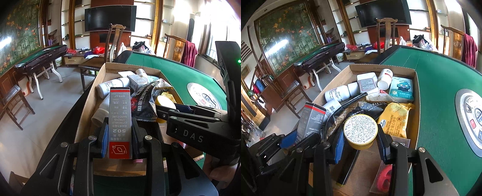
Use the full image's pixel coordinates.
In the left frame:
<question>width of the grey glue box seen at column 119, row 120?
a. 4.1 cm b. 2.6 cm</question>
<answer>b</answer>
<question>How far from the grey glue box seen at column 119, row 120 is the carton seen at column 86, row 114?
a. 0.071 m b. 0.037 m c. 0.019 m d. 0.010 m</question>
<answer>a</answer>
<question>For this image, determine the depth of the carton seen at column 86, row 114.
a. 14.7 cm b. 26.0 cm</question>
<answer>a</answer>
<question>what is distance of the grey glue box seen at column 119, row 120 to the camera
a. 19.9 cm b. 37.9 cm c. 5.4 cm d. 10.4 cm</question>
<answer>d</answer>
